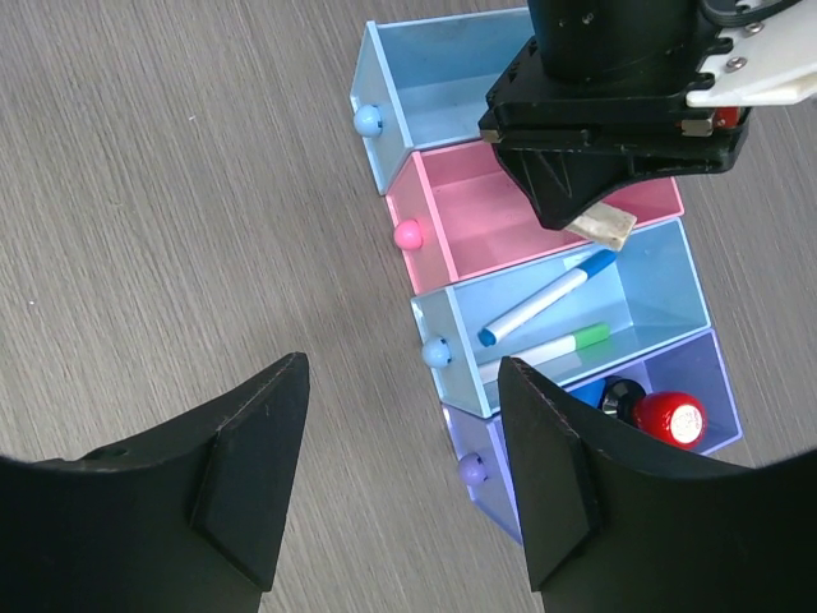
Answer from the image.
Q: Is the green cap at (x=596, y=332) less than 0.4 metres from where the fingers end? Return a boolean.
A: true
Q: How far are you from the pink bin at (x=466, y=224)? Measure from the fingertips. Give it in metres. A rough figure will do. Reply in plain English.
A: The pink bin at (x=466, y=224) sits 0.22 metres from the gripper's fingertips.
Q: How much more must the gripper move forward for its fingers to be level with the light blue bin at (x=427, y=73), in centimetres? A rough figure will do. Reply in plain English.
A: Only counting the approach direction, the light blue bin at (x=427, y=73) is forward of the fingertip plane by 25 centimetres.
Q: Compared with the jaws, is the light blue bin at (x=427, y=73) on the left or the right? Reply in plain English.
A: Compared with the jaws, the light blue bin at (x=427, y=73) is off to the right.
